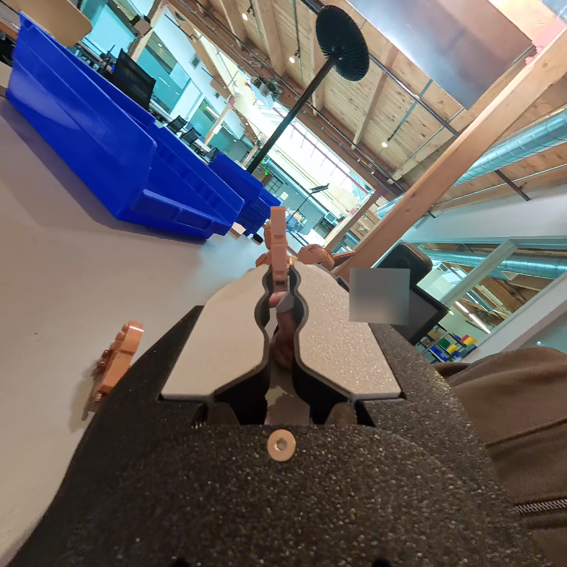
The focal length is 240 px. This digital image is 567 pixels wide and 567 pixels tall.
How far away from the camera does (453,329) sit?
4793 mm

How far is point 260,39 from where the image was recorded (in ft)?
16.023

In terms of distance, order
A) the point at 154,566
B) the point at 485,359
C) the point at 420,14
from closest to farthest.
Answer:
the point at 154,566
the point at 485,359
the point at 420,14

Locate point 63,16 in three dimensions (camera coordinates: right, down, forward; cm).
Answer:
(-121.6, -147.6, 131.4)

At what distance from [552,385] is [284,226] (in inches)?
12.68

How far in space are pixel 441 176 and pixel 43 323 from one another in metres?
2.063

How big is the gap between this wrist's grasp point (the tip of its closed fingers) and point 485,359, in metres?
0.354

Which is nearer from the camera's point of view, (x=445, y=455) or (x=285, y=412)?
(x=445, y=455)

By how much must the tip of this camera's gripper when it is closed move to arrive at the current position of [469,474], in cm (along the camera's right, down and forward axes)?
(3.9, 4.9, -9.5)

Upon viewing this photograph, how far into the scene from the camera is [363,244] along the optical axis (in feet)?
5.807

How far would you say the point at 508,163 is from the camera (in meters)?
2.148

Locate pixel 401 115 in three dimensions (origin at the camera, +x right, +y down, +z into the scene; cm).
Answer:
(194.1, -276.5, 392.4)

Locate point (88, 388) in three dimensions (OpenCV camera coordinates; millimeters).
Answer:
(-106, 57, 129)

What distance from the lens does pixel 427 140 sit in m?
3.961

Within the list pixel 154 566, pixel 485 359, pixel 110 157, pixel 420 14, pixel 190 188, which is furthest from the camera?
pixel 420 14

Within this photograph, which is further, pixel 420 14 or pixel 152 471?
pixel 420 14

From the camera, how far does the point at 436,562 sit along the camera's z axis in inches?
1.43

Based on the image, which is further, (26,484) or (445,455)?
(26,484)

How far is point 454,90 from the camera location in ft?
5.650

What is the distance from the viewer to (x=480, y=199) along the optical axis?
3.872 meters

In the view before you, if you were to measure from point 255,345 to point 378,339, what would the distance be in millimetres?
41

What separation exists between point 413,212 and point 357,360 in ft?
6.293

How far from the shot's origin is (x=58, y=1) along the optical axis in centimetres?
124.5

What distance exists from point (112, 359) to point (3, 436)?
1.78 inches

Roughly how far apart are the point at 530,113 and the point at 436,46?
1.553 m

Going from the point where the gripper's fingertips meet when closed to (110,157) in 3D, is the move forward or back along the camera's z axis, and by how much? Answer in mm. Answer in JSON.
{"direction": "forward", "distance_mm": 129}

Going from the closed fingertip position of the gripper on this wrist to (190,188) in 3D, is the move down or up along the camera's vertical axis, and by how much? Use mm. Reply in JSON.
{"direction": "up", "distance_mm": 178}
